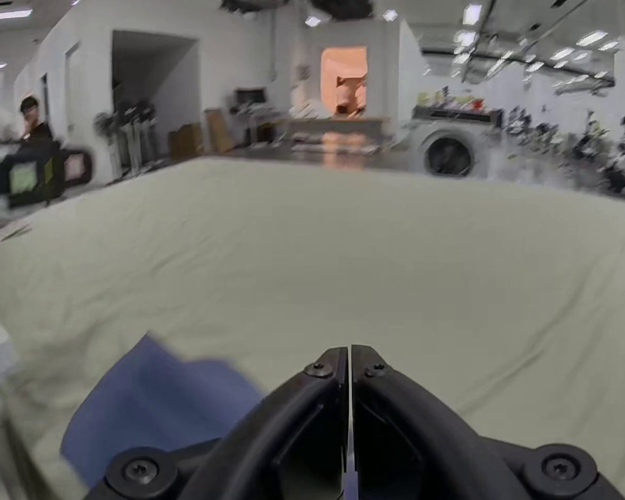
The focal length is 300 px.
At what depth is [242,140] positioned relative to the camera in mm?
6021

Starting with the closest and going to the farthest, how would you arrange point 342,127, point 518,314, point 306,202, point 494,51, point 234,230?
point 518,314 < point 234,230 < point 306,202 < point 342,127 < point 494,51

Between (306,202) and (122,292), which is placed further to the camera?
(306,202)

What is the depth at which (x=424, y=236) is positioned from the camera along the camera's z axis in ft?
1.672

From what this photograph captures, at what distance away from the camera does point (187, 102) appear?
5.015 metres

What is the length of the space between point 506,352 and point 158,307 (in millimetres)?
414

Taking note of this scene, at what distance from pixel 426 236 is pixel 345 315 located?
262 millimetres

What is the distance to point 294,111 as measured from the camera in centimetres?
226.3

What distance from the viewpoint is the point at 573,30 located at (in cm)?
383.9

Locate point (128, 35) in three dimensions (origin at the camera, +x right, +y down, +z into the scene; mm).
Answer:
(-3184, -3321, 3375)

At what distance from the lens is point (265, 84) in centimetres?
620.3

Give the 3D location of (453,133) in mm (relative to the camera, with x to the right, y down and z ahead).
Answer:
(943, -781, 1725)

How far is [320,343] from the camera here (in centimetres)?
30.1

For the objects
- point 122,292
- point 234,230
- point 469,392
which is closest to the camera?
point 469,392

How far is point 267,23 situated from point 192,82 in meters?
2.487

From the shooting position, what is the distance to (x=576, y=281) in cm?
32.7

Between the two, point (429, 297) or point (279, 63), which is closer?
point (429, 297)

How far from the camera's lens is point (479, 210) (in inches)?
24.23

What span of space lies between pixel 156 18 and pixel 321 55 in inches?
157.06

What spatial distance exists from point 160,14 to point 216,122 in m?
2.360

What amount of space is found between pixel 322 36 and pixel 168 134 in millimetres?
4228

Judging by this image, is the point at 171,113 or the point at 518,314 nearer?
the point at 518,314

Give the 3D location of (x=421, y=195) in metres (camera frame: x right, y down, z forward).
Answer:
(0.288, -0.144, 0.734)
